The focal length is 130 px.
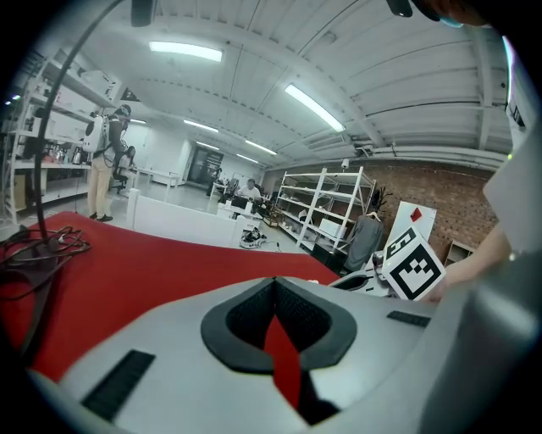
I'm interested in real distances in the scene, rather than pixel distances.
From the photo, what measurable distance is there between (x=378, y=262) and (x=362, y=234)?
7.056 ft

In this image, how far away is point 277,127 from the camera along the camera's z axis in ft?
10.088

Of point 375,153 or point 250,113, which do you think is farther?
point 250,113

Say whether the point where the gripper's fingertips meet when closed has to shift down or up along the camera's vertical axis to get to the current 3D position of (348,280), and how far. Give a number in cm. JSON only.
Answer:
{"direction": "down", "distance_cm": 6.8}

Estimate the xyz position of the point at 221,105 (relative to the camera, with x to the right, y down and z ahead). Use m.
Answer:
(-1.246, -2.680, 2.446)

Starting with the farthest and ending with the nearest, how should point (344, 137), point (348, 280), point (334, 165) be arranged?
1. point (334, 165)
2. point (344, 137)
3. point (348, 280)

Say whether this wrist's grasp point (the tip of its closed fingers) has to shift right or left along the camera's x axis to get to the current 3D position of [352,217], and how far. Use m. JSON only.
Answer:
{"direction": "right", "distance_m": 1.755}

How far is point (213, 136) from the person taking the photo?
14.136 feet

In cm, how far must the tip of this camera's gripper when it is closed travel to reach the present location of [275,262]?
24.6

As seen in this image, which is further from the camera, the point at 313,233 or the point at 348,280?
the point at 313,233

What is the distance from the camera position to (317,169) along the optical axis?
3.968 m

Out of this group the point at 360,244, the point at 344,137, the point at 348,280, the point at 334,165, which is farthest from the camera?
the point at 334,165

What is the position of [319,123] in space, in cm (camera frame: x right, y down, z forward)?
(107.7, -207.7, 244.5)

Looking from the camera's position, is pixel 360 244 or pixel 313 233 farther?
pixel 313 233

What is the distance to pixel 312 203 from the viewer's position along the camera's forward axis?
294.4 centimetres

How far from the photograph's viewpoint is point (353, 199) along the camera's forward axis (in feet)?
6.590

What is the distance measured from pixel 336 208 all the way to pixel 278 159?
3.307 meters

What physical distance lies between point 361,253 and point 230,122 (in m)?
4.879

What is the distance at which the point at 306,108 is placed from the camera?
2.095 metres

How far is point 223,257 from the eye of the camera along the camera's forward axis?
0.938 feet

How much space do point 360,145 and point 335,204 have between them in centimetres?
152.0

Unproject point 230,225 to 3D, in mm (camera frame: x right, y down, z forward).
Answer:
(-128, 32, 382)

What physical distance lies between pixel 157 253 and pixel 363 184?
3.109 meters

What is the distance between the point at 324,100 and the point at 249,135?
3.228 meters

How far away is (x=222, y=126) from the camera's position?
3.975 meters

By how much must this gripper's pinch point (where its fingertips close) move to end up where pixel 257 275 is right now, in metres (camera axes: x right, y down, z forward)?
(-0.040, 0.080, 0.155)

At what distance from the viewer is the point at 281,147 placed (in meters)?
4.443
